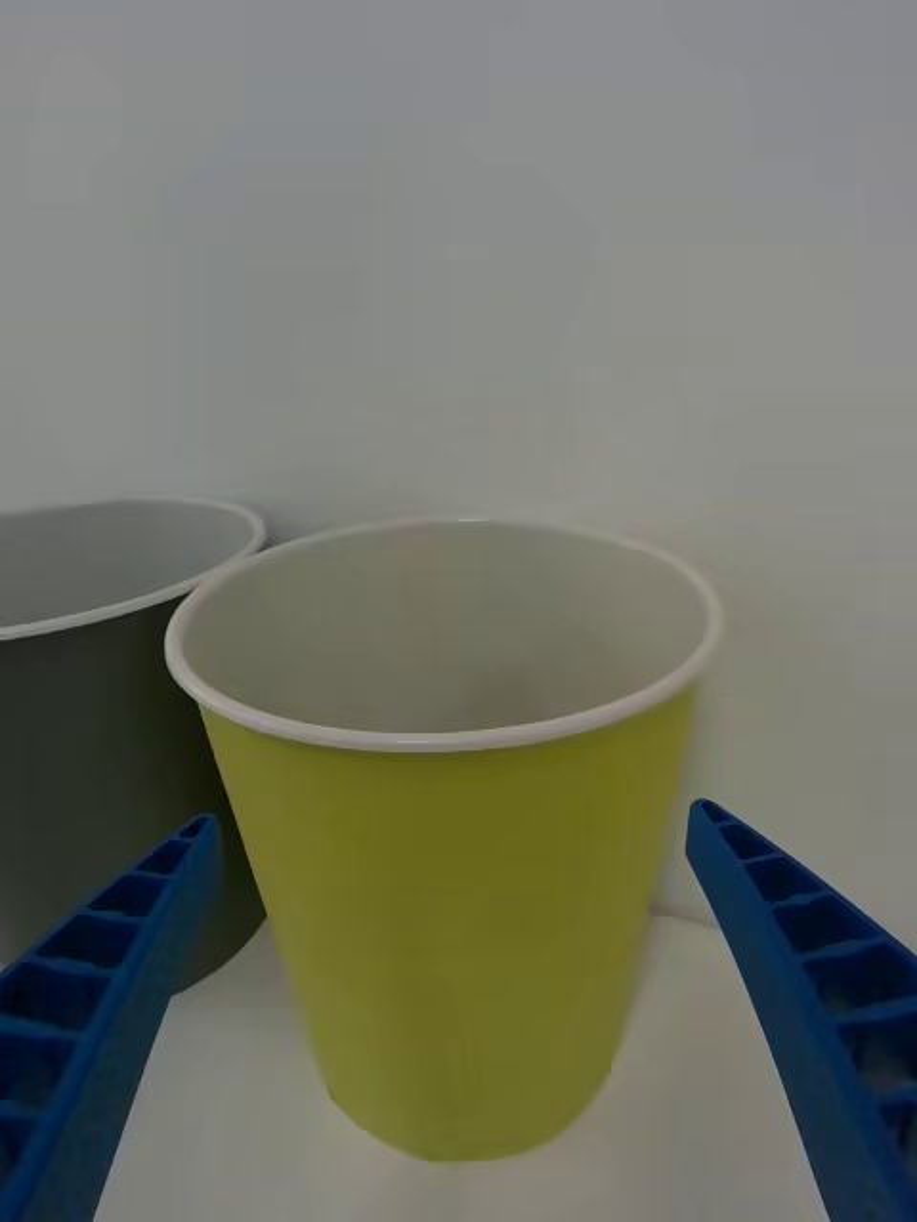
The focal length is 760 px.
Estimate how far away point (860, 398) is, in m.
0.31
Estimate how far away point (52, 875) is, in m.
0.34
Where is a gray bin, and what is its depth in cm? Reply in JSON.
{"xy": [96, 745], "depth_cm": 31.4}
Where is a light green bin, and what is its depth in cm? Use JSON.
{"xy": [459, 896], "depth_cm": 23.6}
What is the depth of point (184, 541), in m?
0.45
